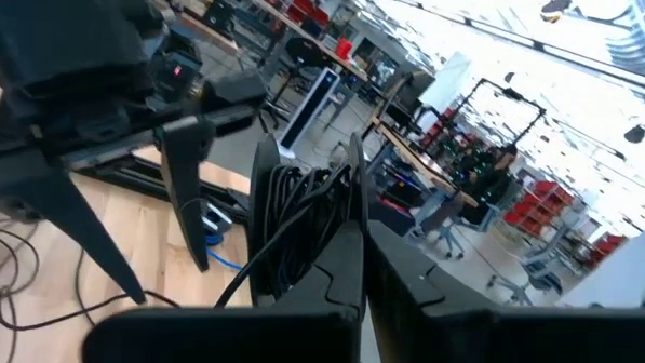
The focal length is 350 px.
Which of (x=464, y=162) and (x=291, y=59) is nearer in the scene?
(x=464, y=162)

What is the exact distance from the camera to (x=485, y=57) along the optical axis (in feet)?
14.31

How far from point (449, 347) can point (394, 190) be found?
3213mm

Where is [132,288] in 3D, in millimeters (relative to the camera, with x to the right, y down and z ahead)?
(-100, 57, 184)

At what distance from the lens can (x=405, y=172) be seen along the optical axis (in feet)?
11.12

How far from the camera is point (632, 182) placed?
3958 millimetres

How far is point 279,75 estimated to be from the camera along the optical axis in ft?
12.44

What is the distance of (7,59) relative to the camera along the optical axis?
0.445ft

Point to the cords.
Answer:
(296, 202)

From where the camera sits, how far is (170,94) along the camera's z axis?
7.909 feet

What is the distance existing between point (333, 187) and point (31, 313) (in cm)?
36.8

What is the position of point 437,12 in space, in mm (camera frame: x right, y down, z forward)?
(1504, -2220, 4505)

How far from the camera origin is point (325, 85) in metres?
3.21

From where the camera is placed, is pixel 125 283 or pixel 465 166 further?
pixel 465 166

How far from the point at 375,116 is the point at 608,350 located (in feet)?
11.72

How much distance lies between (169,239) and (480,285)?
3.69 m

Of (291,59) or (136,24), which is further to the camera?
(291,59)

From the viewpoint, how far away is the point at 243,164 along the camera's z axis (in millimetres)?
2756
